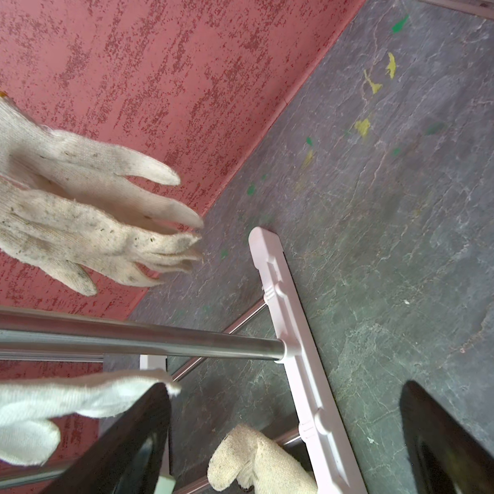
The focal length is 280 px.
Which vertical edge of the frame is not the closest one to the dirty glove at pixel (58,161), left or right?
right
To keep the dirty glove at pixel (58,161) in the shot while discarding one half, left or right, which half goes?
right
